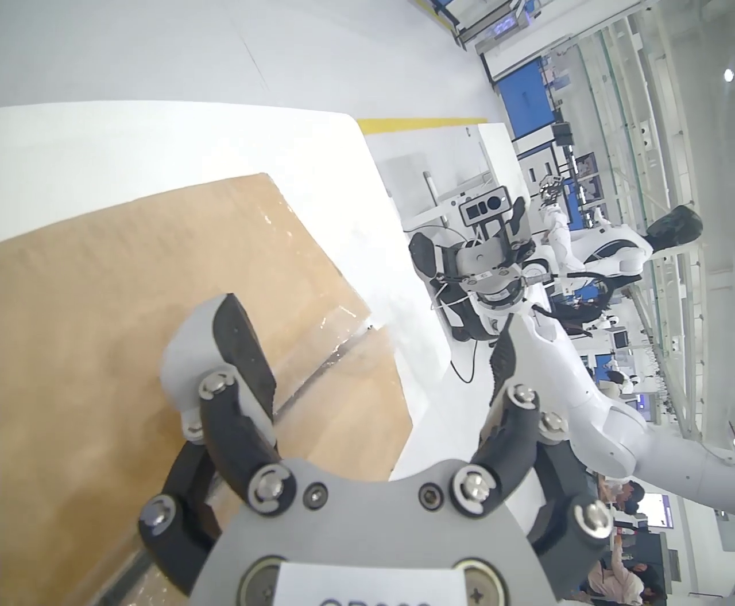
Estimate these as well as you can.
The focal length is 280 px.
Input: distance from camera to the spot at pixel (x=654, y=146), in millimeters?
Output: 4398 mm.
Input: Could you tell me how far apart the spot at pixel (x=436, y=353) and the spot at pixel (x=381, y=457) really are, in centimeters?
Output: 45.3 cm.
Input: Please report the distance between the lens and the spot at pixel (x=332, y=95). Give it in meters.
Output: 1.558 m.
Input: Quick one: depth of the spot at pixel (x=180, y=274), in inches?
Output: 5.0 in.
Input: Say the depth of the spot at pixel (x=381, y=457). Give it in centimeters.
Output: 21.2 cm.
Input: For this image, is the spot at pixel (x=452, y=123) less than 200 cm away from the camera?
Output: No.
